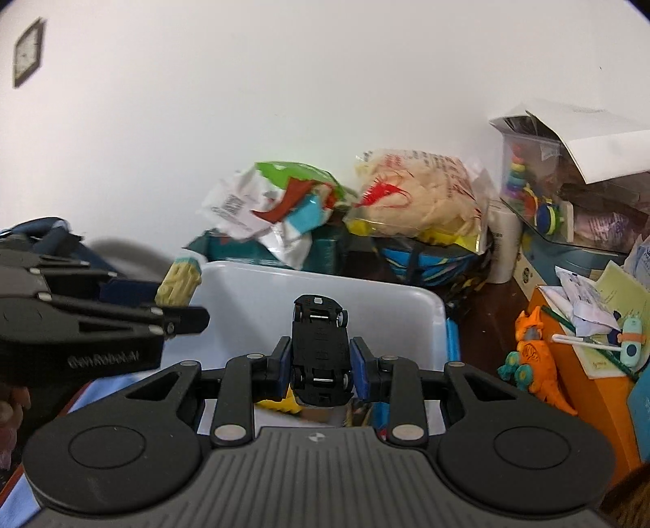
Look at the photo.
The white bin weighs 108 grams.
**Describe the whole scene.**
A black gripper is in the foreground with a small black toy car at its jaws, in front of a white bin. Behind the bin are plastic bags and packages against a plain white wall. On the right are a clear container of toys, some papers and an orange toy figure.

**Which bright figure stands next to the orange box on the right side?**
An orange toy dinosaur

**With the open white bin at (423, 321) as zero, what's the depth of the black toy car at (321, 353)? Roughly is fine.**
-15 centimetres.

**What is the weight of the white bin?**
108 grams

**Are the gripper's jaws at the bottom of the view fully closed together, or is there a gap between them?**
Open, with a gap

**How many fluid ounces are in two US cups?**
16 fluid ounces

